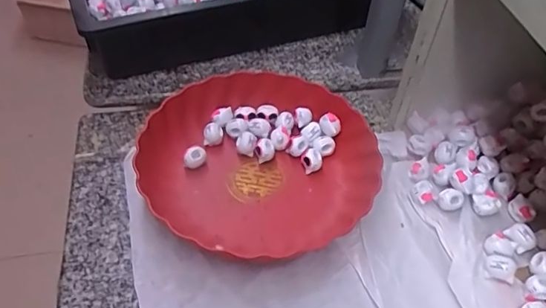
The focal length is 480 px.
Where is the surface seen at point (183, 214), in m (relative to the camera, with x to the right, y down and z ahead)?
(-0.091, 0.062, 0.480)

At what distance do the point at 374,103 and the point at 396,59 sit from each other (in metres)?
0.07

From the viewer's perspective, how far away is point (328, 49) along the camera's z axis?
0.69m

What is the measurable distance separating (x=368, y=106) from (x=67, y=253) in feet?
1.29

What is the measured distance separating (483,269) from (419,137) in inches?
6.07

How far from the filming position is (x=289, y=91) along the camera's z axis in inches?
22.32

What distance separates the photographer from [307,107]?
56.7 centimetres

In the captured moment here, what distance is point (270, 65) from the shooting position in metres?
0.66

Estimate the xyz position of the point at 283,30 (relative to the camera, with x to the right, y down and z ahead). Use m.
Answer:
(0.013, -0.171, 0.666)

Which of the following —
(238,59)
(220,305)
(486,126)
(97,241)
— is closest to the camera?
(220,305)

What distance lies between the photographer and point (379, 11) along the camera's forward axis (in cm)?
59.0

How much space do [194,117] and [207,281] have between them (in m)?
0.20

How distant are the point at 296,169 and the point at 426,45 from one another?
0.617 feet

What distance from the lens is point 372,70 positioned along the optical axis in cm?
64.8

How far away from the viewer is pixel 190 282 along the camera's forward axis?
433mm

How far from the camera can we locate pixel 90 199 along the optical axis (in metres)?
0.50

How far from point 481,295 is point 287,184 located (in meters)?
0.22

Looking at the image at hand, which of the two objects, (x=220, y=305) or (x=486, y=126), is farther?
(x=486, y=126)

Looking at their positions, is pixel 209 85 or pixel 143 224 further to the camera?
pixel 209 85

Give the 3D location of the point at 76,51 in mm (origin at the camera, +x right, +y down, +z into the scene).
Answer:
(-810, -418, 1935)

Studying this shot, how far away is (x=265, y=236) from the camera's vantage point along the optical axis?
48.1 cm

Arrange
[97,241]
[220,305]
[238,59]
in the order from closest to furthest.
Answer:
[220,305], [97,241], [238,59]

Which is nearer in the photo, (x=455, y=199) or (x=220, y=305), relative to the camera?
(x=220, y=305)
